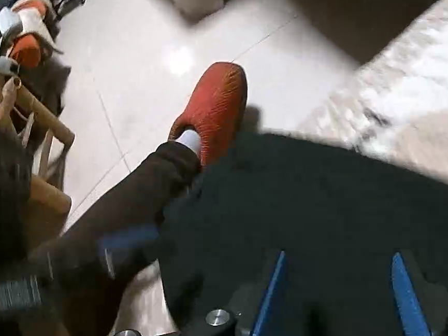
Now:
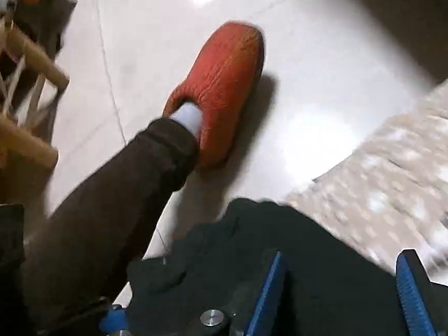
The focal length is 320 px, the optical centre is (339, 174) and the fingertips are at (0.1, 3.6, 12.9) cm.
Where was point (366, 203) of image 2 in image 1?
[318, 124]
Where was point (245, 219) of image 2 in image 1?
[241, 152]
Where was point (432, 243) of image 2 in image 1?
[357, 125]
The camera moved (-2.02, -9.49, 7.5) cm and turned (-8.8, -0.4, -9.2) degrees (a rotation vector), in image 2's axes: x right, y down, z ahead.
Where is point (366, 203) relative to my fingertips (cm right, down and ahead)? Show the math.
Same point in image 1: (318, 124)
Lens distortion: small
Corrected for the turn = (318, 124) rotated by (8.8, 0.4, 9.2) degrees = (332, 70)
Parallax in y = 70 - 203 = -133 px
Pixels from centre = 70 - 174 = -104 px
Depth = (focal length × move down - pixels from centre × move ahead) / parallax = (320 × (-9.49) - (-104) × 7.5) / (-133) = (-3036.8 - (-780)) / (-133) = -2256.8 / (-133) = 17.0 cm
Right of the camera = (x - centre x) × depth / focal length = (366 - 339) × 17.0 / 320 = 1.4 cm
Down from the camera = (y - centre y) × depth / focal length = (203 - 174) × 17.0 / 320 = 1.5 cm
Offset = (right, down, depth) - fingertips = (1.4, 1.5, 17.0) - (0.1, 3.6, 12.9) = (1.3, -2.1, 4.1) cm
Would closing now pinch that exact spot? no
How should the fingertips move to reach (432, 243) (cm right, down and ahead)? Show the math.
Same point in image 1: (357, 125)
Lens distortion: small
Corrected for the turn = (357, 125) rotated by (8.8, 0.4, 9.2) degrees = (372, 77)
Parallax in y = 77 - 243 = -166 px
Pixels from centre = 77 - 174 = -97 px
Depth = (focal length × move down - pixels from centre × move ahead) / parallax = (320 × (-9.49) - (-97) × 7.5) / (-166) = (-3036.8 - (-727.5)) / (-166) = -2309.3 / (-166) = 13.9 cm
Right of the camera ≈ 4.2 cm
Down from the camera ≈ 3.2 cm
Offset = (right, down, depth) - fingertips = (4.2, 3.2, 13.9) - (0.1, 3.6, 12.9) = (4.1, -0.4, 1.0) cm
Would closing now pinch that exact spot? maybe
